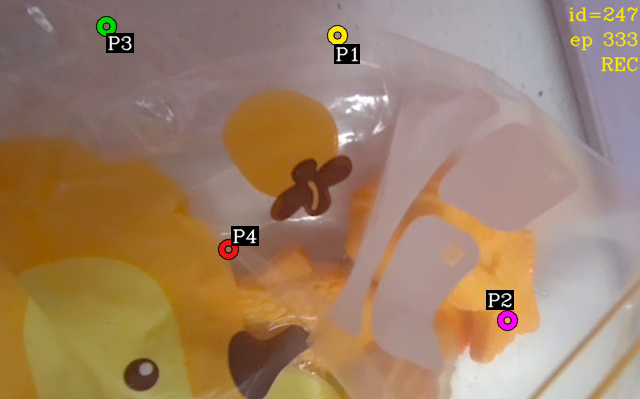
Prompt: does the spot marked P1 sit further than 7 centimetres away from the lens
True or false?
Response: True

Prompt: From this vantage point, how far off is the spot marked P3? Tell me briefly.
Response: Depth: 14.9 centimetres.

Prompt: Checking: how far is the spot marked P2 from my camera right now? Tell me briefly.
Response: I'd say 14.0 centimetres.

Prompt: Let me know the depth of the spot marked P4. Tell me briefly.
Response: Somewhere near 13.8 centimetres.

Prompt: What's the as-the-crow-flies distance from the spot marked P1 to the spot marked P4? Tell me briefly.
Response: Straight line: 6.5 centimetres.

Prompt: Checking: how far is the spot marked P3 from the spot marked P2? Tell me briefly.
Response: ~12.8 centimetres

